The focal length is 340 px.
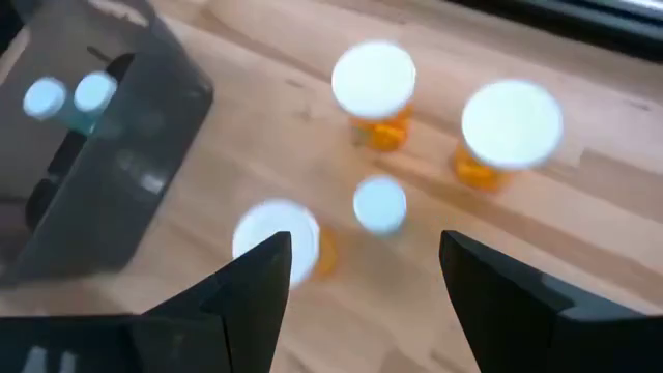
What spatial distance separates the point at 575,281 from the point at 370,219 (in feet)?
0.426

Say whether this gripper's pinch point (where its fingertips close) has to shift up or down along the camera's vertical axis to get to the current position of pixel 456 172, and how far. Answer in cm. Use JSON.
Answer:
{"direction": "up", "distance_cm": 2.7}

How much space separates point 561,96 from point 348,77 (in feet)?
0.476

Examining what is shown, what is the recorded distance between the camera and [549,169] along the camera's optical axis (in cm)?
20.8

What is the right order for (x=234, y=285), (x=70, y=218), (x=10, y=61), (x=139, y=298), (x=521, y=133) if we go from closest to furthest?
(x=234, y=285), (x=521, y=133), (x=70, y=218), (x=139, y=298), (x=10, y=61)

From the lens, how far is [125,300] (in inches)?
9.71

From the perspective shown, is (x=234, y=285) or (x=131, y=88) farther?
(x=131, y=88)

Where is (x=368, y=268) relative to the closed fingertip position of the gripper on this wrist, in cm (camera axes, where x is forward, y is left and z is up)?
(10.8, -0.8, -3.5)

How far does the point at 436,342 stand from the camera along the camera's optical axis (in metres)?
0.199

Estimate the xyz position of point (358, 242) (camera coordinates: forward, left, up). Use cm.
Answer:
(22.2, -1.3, -3.8)

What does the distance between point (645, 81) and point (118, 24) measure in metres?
0.371

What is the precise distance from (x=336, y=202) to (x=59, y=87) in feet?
0.674

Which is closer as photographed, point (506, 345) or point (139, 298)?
point (506, 345)

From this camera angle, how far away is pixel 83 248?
0.208 meters

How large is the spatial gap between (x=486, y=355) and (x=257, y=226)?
0.121 meters

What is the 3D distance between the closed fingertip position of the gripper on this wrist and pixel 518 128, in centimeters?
9.6

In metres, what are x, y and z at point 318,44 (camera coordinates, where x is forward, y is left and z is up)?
(0.264, 0.017, 0.112)

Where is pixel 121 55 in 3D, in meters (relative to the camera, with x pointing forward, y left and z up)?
(0.296, 0.194, 0.116)

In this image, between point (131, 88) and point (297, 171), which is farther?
point (297, 171)

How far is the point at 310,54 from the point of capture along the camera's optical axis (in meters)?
0.263

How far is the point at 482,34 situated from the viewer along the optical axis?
238 millimetres

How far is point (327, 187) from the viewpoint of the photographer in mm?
235

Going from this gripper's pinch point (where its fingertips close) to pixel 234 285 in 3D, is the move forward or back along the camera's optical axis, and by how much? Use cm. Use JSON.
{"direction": "back", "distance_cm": 4.1}

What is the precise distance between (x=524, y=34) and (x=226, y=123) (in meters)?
0.228

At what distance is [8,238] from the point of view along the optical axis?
0.854 feet

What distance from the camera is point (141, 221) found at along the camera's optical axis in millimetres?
247

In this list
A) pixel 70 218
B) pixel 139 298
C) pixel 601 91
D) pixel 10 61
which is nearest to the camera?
pixel 70 218
